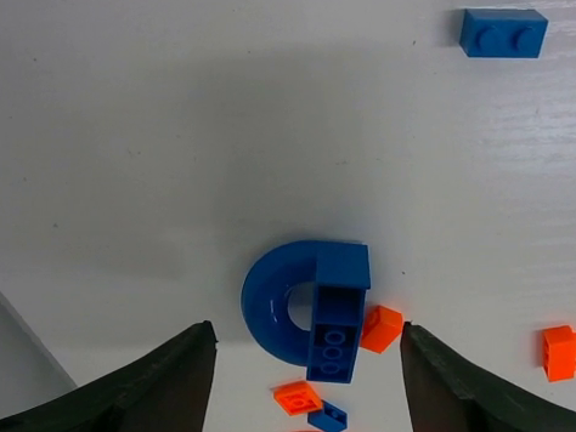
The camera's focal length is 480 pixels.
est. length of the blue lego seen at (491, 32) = 1.8 cm
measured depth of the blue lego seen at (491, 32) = 10.1 cm
